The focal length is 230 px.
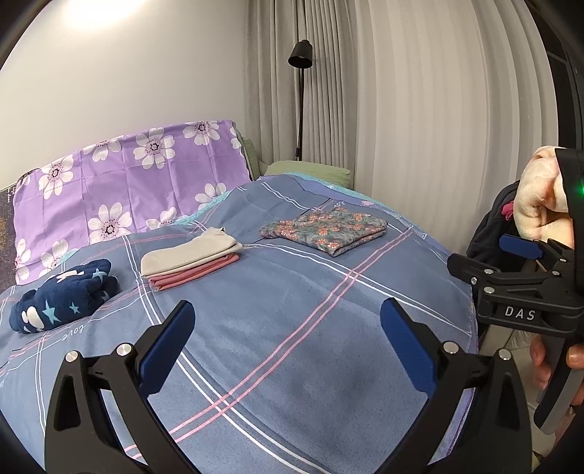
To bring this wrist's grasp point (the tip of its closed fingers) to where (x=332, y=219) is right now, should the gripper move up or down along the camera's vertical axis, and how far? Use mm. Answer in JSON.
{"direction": "up", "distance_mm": 85}

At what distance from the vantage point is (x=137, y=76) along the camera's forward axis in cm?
81.7

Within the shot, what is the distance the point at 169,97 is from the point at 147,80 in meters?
0.206

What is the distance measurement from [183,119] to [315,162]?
86.2 cm

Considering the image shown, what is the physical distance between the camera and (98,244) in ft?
1.929

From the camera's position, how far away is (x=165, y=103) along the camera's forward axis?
1016 mm

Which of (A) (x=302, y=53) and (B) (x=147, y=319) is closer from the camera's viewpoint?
(B) (x=147, y=319)

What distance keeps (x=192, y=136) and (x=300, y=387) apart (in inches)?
50.20

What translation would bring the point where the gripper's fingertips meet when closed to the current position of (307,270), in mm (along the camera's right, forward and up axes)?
(38, 323, -32)

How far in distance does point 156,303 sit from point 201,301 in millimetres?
92

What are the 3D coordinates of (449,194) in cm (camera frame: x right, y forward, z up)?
(71.1, 79.6, 19.3)

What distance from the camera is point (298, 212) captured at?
2.648ft

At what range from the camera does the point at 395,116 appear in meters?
0.849

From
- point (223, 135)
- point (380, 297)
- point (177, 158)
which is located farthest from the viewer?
point (223, 135)

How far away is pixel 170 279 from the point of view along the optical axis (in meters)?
0.387

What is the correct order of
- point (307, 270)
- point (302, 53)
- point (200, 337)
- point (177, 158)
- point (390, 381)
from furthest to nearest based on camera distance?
1. point (177, 158)
2. point (302, 53)
3. point (307, 270)
4. point (200, 337)
5. point (390, 381)

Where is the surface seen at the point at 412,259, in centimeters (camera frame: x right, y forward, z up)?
(30.7, 49.6, -5.4)

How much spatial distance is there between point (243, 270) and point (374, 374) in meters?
0.321

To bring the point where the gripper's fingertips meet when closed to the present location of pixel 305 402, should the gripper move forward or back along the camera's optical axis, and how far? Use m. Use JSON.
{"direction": "forward", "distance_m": 0.082}

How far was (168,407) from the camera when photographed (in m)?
0.186

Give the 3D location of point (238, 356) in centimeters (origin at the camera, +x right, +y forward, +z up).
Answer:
(-6.9, 27.5, -16.3)

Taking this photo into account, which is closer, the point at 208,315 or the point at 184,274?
the point at 208,315

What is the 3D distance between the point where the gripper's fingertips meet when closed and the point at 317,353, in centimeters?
20.0

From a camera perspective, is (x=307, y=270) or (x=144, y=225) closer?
(x=307, y=270)

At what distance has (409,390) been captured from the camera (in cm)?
21.2

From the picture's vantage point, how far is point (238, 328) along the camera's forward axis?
0.320 meters

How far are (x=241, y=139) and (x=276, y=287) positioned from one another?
1.171 meters
